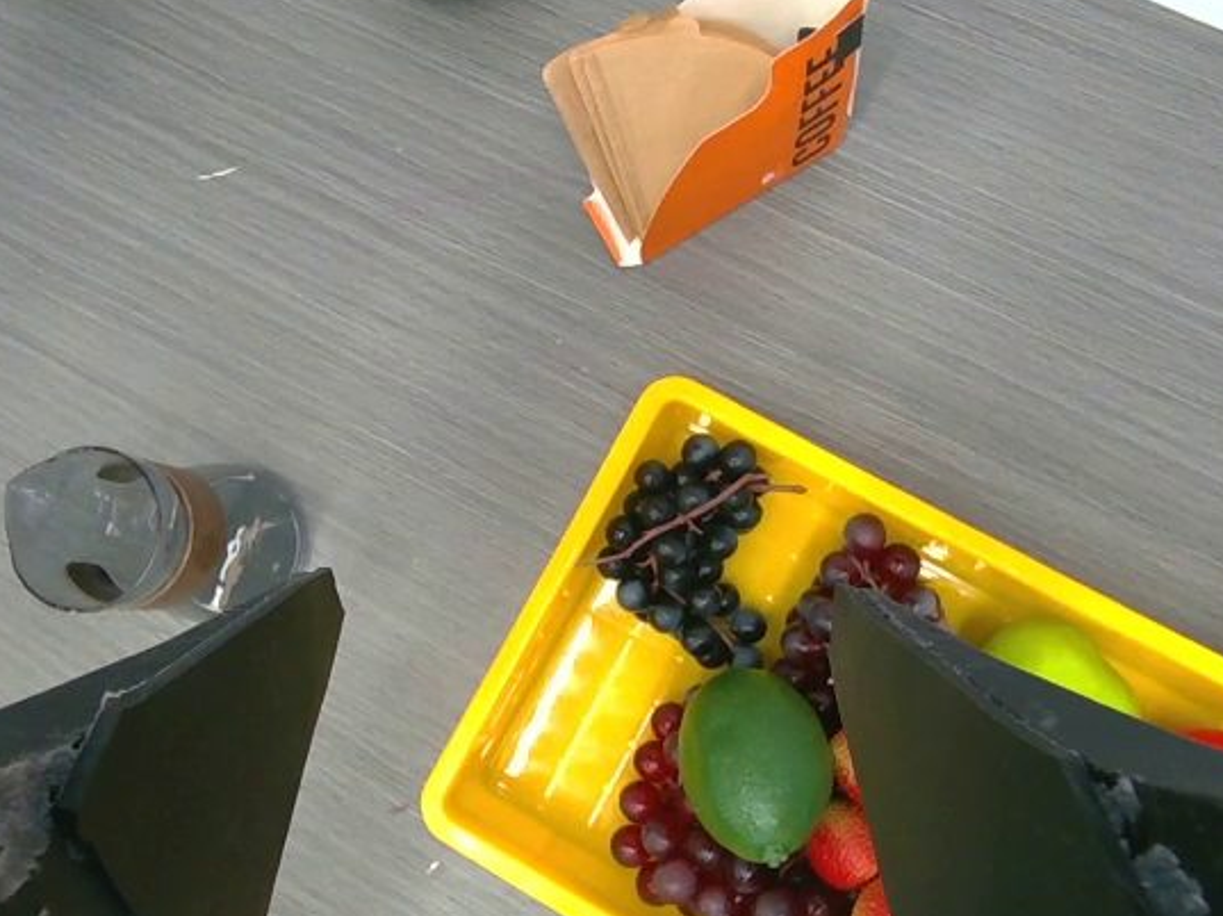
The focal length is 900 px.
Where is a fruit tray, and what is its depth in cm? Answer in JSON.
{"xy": [529, 778], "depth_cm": 47.1}
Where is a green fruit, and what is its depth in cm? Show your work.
Position in the image: (757, 766)
Opposite edges: (693, 702), (814, 823)
Apparent span = sqrt((814 - 693)^2 + (823 - 702)^2) = 171 px
Physical span ≈ 6.9 cm
Depth = focal length * physical span / apparent span = 900 * 6.9 / 171 = 36.3 cm
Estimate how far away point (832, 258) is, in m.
0.49
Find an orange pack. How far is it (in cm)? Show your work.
Position in the image: (707, 101)
Opposite edges: (674, 6), (778, 180)
Apparent span = sqrt((778 - 674)^2 + (180 - 6)^2) = 203 px
Physical span ≈ 10.7 cm
Depth = focal length * physical span / apparent span = 900 * 10.7 / 203 = 47.4 cm
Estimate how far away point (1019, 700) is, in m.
0.09
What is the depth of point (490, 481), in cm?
49.6
